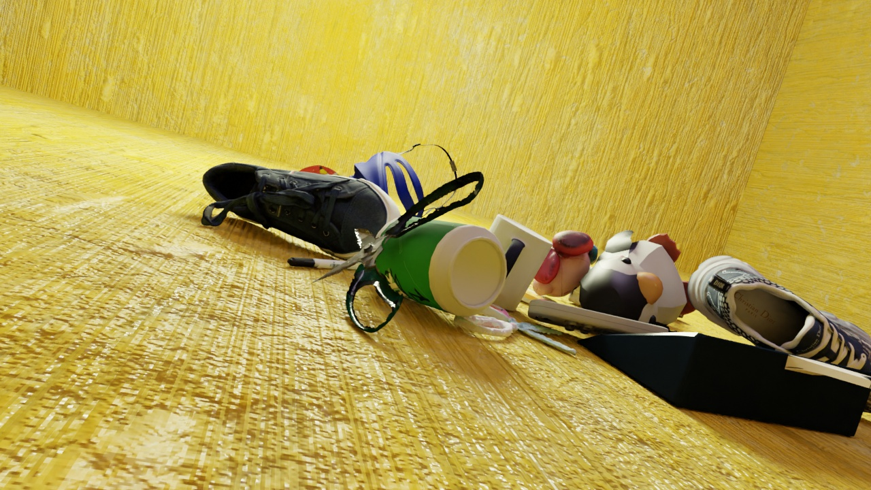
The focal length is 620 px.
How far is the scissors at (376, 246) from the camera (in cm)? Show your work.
Edges: (346, 300), (482, 186)
Real span across the line of sight ≈ 16.6 cm
Span in pixels = √((482 - 346)² + (300 - 186)²) = 177 px
Distance from the camera = focal length · real span / span in pixels = 620 · 16.6 / 177 = 58.1 cm
